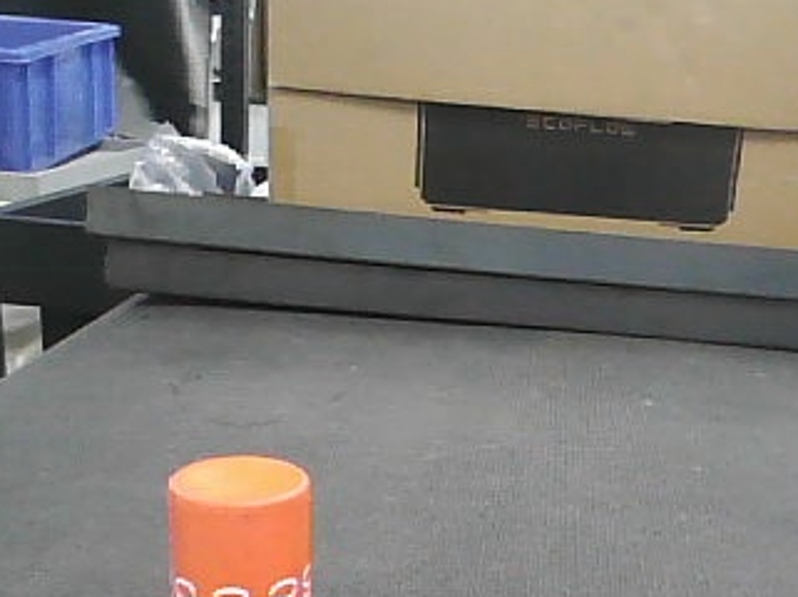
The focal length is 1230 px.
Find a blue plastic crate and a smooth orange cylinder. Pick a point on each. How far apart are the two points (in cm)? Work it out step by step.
Blue plastic crate: at (8, 93), depth: about 145.1 cm
Smooth orange cylinder: at (239, 506), depth: about 38.9 cm
Difference across the image: about 66.7 cm
Depth difference = 145.1 - 38.9 = 106.2 cm
Straight-line distance = sqrt(difference across the image^2 + depth difference^2) = sqrt(66.7^2 + 106.2^2) = 125.4 cm
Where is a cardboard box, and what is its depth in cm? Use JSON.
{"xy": [478, 68], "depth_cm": 89.3}
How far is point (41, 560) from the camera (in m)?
0.52
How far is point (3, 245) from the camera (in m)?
1.31
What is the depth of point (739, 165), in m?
0.93
